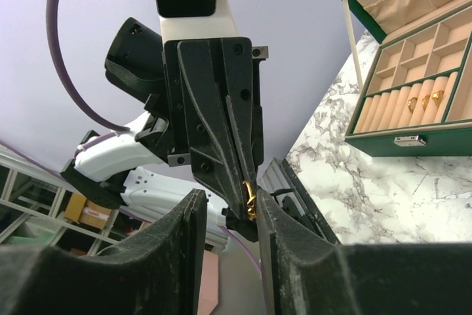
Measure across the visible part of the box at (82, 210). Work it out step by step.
True span: about 34.7 cm
Edge pixels: (67, 204), (107, 220)
Apparent span = sqrt((107 - 67)^2 + (220 - 204)^2) = 43 px
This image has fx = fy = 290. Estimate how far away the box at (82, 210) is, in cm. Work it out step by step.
Depth = focal length * true span / apparent span = 290 * 34.7 / 43 = 234.0 cm
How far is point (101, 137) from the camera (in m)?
0.44
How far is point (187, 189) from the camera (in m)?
0.51
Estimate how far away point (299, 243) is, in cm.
7.7
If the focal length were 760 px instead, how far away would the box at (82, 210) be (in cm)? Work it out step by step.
Depth = focal length * true span / apparent span = 760 * 34.7 / 43 = 613.3 cm
